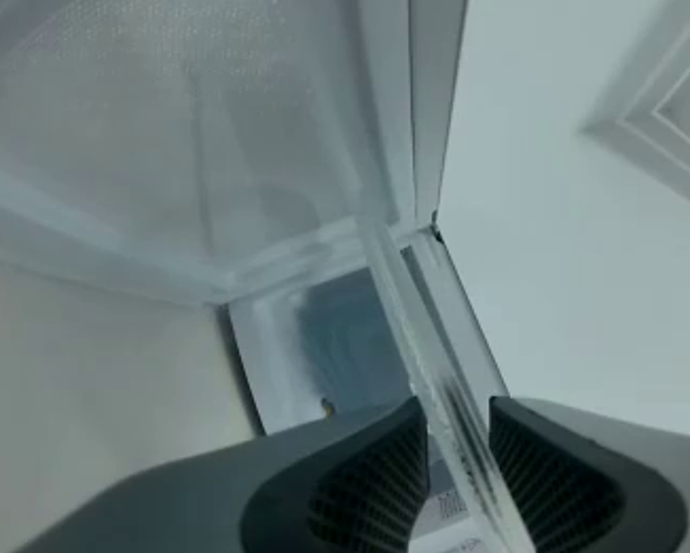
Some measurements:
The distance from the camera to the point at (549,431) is 65 millimetres.
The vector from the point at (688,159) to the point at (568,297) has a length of 675 millimetres.
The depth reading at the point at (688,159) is 553 millimetres.
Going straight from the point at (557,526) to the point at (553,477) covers 15 millimetres.
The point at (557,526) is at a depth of 59 millimetres.
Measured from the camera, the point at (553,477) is 61 millimetres away.
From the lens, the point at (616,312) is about 534 millimetres away.
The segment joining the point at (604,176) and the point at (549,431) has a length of 862 millimetres.
